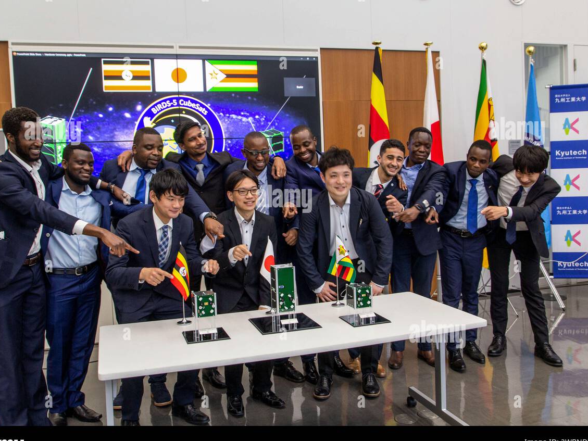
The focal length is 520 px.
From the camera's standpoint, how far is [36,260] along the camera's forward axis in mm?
2850

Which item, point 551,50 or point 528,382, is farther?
point 551,50

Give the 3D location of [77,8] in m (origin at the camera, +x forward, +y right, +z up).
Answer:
(4.79, -2.01, 1.97)

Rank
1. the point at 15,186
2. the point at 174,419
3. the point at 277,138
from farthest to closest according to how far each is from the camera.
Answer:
the point at 277,138
the point at 174,419
the point at 15,186

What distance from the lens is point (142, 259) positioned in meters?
2.81

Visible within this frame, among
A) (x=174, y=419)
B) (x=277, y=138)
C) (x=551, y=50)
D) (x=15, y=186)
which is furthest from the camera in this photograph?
(x=551, y=50)

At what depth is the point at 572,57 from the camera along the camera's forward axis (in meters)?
6.44

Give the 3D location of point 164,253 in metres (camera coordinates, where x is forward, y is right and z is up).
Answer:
(2.90, -0.73, -0.18)

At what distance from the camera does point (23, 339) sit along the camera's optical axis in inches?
111

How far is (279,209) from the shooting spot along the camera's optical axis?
3751mm

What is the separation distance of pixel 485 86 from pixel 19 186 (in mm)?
4802

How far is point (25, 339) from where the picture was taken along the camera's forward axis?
2.83 m

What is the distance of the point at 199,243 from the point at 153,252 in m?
0.76

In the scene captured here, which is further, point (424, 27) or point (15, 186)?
point (424, 27)

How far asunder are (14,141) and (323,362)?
2317mm

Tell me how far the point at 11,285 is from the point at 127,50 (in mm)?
2897

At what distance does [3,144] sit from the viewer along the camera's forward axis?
180 inches

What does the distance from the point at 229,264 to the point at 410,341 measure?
7.56ft

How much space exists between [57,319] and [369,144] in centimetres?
348

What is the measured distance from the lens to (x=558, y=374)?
12.2ft

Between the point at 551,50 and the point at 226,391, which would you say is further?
the point at 551,50

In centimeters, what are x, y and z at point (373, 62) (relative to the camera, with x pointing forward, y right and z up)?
(560, 86, 170)

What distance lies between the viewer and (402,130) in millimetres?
5785
